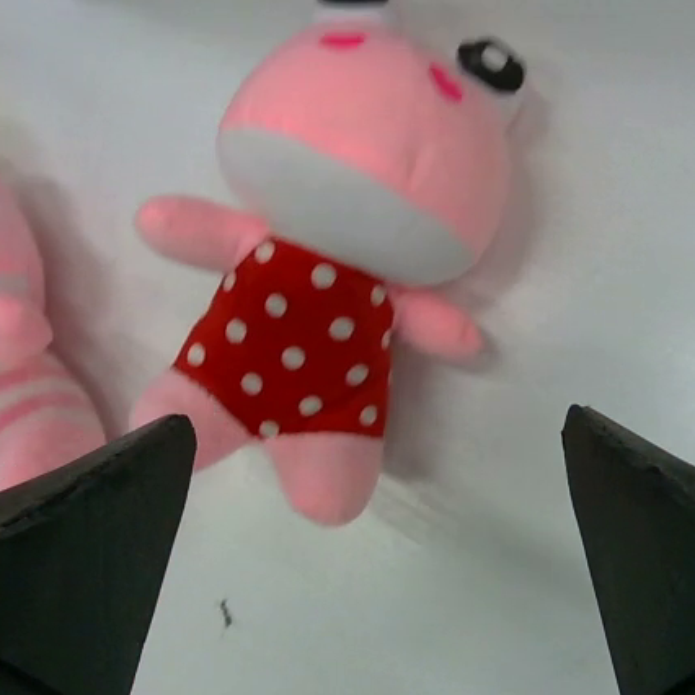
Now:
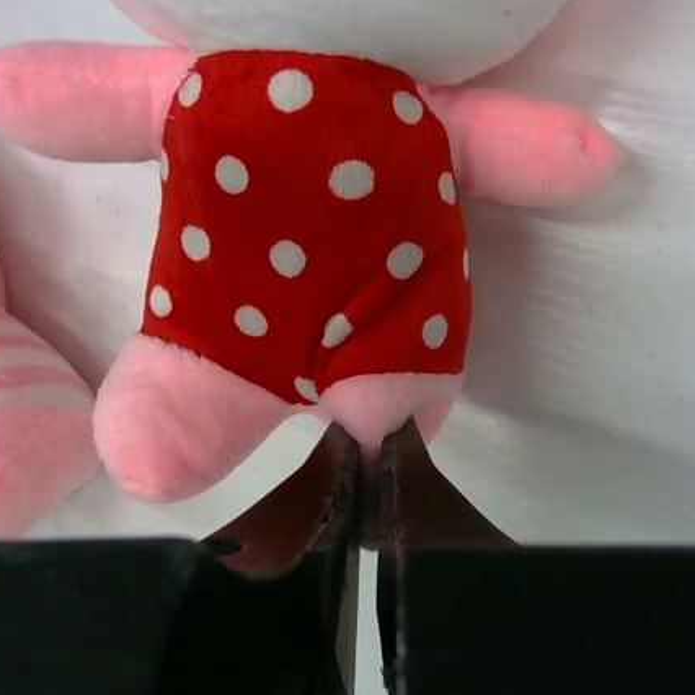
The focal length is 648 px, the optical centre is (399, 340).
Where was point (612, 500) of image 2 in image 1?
[465, 545]
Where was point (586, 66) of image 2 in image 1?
[488, 277]
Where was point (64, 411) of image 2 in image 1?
[89, 431]
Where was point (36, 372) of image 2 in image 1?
[74, 399]
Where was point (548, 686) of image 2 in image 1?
on the gripper
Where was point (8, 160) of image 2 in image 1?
[74, 240]
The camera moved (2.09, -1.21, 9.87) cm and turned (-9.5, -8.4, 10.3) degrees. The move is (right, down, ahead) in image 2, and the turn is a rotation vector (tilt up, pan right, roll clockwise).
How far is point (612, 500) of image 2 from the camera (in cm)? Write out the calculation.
Same point in image 1: (465, 545)
Lens distortion: small
Without the rotation = (465, 545) rotated by (9.5, 8.4, -10.3) degrees = (585, 413)
Disparity in y = 413 - 500 = -87 px
Pixels from centre = 413 - 340 = 73 px
Depth = (focal length × move down - pixels from centre × move ahead) / disparity = (648 × (-1.21) - 73 × 9.87) / (-87) = (-784.08 - 720.51) / (-87) = -1504.59 / (-87) = 17.3 cm
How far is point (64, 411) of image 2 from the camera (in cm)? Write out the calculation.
Same point in image 1: (89, 431)
Lens distortion: small
Without the rotation = (89, 431) rotated by (9.5, 8.4, -10.3) degrees = (212, 363)
Disparity in x = 212 - 64 = 148 px
Pixels from centre = 212 - 399 = -187 px
Depth = (focal length × move right - pixels from centre × move ahead) / disparity = (648 × 2.09 - (-187) × 9.87) / 148 = (1354.32 - (-1845.69)) / 148 = 3200.01 / 148 = 21.6 cm
